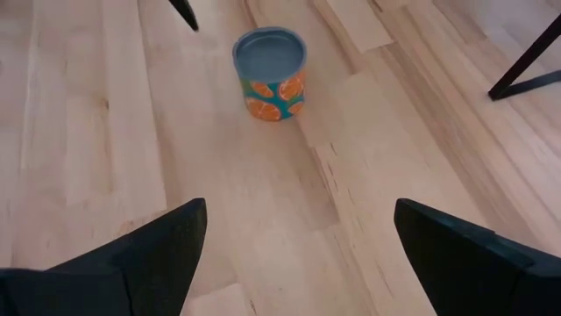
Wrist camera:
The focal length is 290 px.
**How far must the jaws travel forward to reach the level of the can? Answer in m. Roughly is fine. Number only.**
0.17

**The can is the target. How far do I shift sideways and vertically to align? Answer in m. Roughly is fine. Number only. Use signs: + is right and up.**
(-0.02, 0.06)

